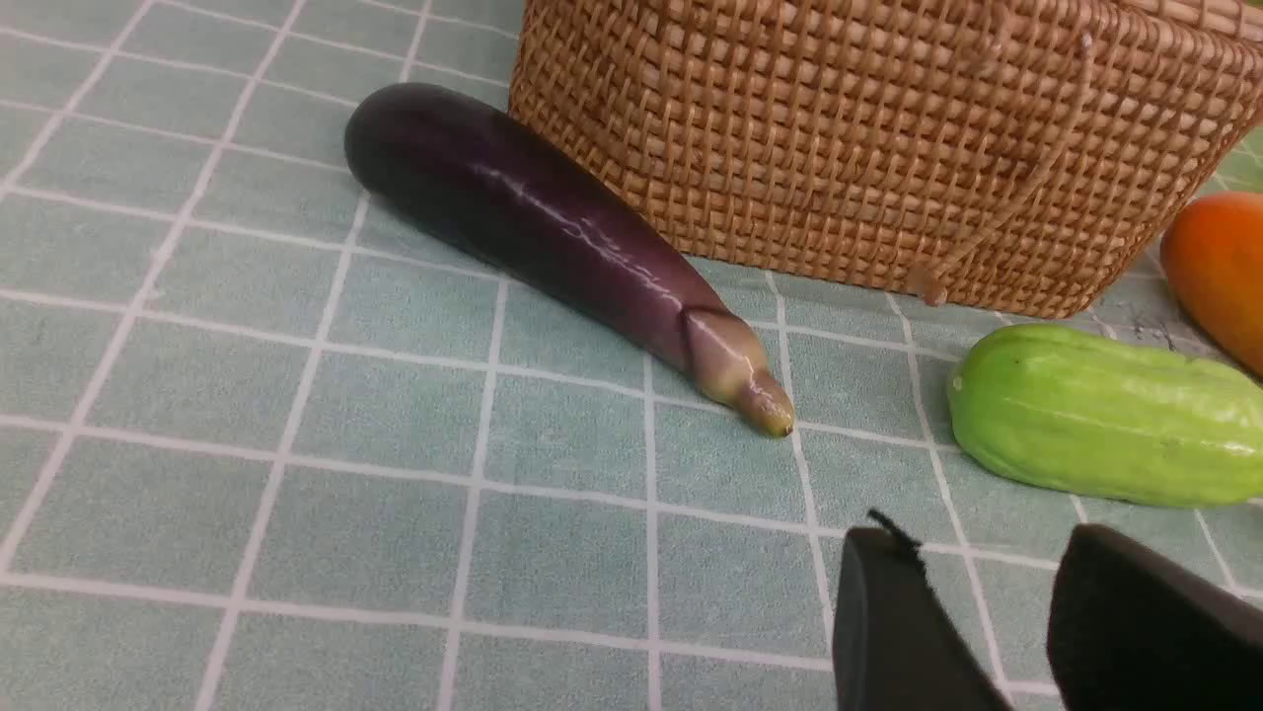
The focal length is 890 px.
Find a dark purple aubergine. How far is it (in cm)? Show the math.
Pixel: (552, 227)
Edge pixels: (356, 108), (764, 351)
Size in pixels = √((764 − 356)² + (351 − 108)²) = 475 px
True size ≈ 15.0 cm
Distance from the camera = focal length × true size / size in pixels = 890 × 15.0 / 475 = 28.1 cm
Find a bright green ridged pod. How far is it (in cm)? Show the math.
Pixel: (1105, 424)
Edge pixels: (1094, 497), (1123, 343)
Size in pixels = √((1123 − 1094)² + (497 − 343)²) = 157 px
True size ≈ 5.0 cm
Distance from the camera = focal length × true size / size in pixels = 890 × 5.0 / 157 = 28.3 cm
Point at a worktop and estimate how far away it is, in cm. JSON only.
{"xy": [296, 553], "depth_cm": 21.3}
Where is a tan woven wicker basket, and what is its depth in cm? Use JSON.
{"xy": [839, 149], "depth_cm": 28.6}
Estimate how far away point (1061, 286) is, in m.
0.333
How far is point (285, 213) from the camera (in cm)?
29.2
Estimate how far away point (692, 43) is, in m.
0.261
